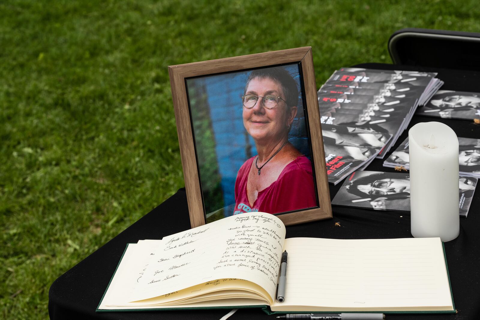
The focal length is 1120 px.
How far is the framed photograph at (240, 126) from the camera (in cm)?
181.3
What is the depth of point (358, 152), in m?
2.034
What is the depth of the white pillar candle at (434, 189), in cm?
169.7
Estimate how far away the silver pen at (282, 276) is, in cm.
165.2
